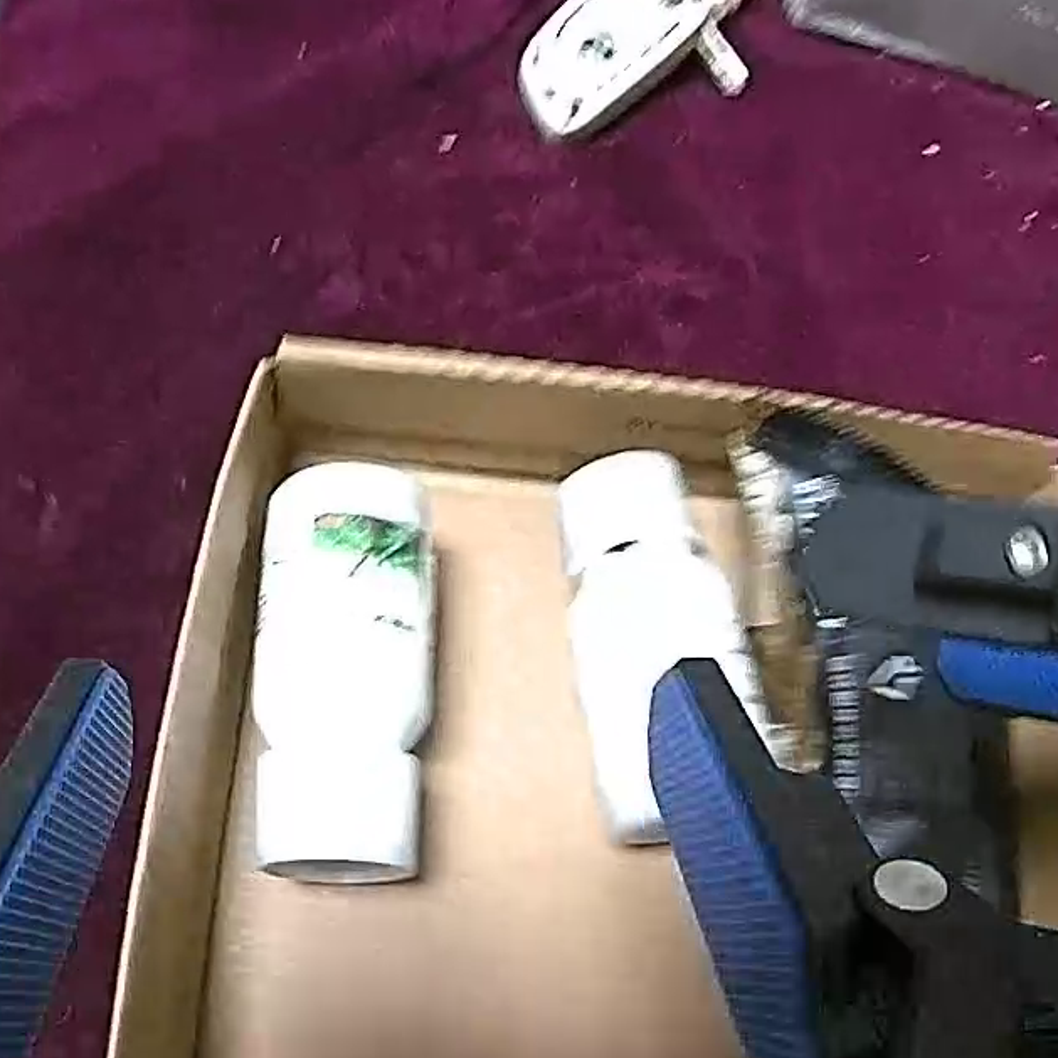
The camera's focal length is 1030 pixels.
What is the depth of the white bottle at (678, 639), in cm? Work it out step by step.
True span: about 3.4 cm
Opposite edges: (574, 659), (743, 628)
Span in the image = sqrt((743 - 574)^2 + (659 - 628)^2) = 172 px
Distance = focal length * true span / span in the image = 1030 * 3.4 / 172 = 20.4 cm
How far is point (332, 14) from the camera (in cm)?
32.9
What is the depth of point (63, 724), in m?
0.096
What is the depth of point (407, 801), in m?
0.182
